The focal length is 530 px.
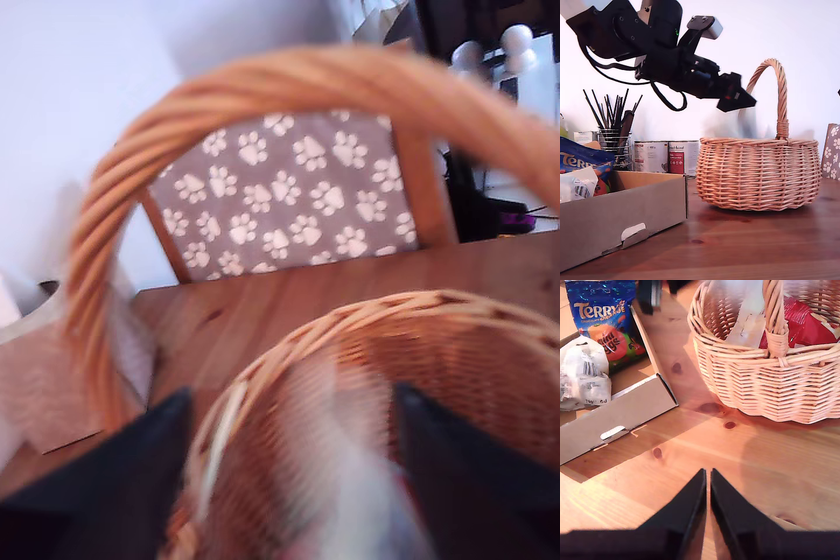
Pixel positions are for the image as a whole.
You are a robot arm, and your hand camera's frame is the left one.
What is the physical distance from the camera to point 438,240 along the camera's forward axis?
475mm

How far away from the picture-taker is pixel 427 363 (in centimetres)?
27.8

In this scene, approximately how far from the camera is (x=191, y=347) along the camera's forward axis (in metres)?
0.508

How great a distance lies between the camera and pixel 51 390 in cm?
43.7

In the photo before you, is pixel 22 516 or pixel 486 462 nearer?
pixel 22 516

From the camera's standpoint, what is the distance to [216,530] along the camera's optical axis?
0.233 metres

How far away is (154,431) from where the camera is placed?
10.5 centimetres

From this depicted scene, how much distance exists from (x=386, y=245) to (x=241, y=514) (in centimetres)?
30.4

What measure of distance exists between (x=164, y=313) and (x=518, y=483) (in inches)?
20.89

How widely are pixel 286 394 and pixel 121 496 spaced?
19.0cm

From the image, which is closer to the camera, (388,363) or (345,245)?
(388,363)

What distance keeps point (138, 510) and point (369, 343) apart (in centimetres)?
19.8

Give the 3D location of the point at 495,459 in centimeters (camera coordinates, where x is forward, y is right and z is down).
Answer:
(9.1, 3.7, 3.1)

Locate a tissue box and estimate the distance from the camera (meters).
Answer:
(34,363), 0.422 meters

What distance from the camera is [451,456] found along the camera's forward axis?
9.6cm

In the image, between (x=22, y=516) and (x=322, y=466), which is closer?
(x=22, y=516)

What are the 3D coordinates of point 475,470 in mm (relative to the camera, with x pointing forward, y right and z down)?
(89, 33, 32)

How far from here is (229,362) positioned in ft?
1.527
